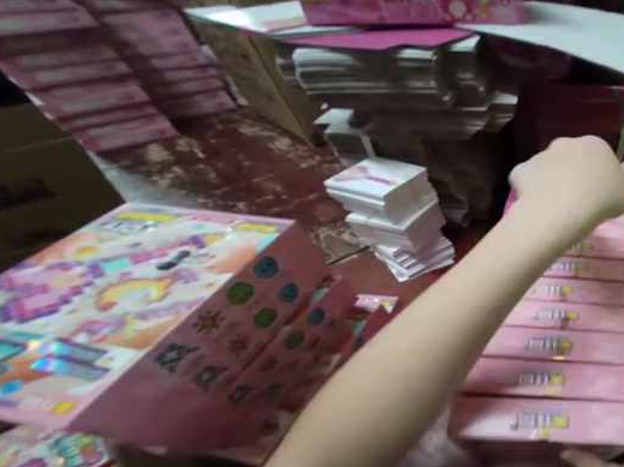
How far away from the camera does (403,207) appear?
52.9 cm

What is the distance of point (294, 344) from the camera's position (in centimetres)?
33.7

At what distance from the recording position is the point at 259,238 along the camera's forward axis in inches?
12.46

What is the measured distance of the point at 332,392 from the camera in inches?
8.46

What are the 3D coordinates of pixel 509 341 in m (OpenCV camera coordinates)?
(0.135, 0.110, 0.270)

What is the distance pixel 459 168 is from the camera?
1.813 ft

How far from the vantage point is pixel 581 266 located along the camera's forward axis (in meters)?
0.30

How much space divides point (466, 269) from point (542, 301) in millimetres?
152

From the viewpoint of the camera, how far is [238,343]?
30.9cm

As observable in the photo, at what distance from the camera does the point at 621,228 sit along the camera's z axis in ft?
1.05

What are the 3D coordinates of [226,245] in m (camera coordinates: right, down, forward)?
(-0.049, 0.012, 0.320)

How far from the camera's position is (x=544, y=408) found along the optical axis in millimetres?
215

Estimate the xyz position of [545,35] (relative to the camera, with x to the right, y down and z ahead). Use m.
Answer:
(0.218, -0.278, 0.376)
